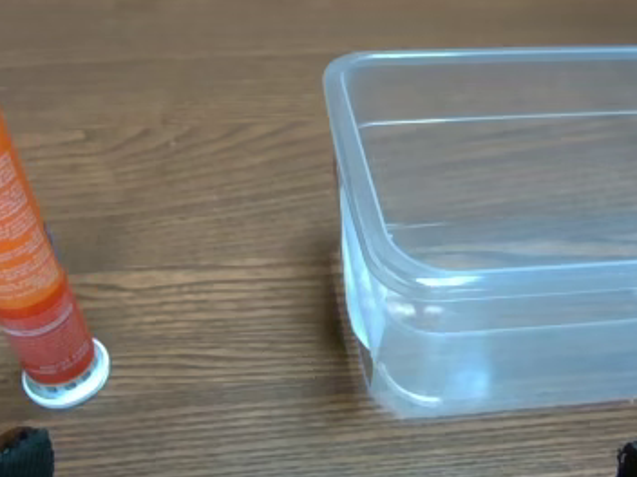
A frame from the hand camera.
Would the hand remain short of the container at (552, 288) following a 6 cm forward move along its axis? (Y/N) Y
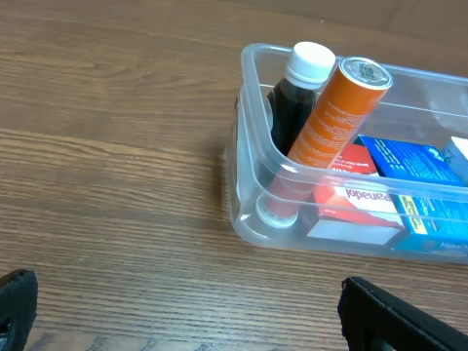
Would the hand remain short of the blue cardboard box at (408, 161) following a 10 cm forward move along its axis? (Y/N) Y
